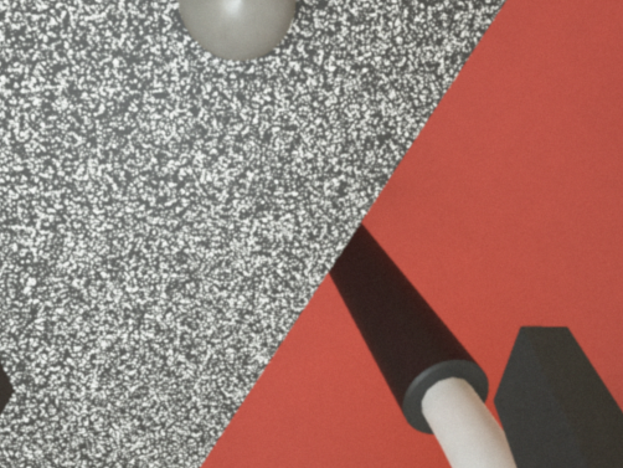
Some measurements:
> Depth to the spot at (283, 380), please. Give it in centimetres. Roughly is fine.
The distance between the lens and the spot at (283, 380) is 150 cm.
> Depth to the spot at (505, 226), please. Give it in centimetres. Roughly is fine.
The distance between the lens and the spot at (505, 226) is 145 cm.
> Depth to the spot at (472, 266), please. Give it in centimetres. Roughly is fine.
The distance between the lens and the spot at (472, 266) is 148 cm.
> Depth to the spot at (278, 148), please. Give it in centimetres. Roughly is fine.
The distance between the lens and the spot at (278, 148) is 38 cm.
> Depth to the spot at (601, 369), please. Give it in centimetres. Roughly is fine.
The distance between the lens and the spot at (601, 369) is 177 cm.
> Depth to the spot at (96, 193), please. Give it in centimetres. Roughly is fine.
The distance between the lens and the spot at (96, 193) is 37 cm.
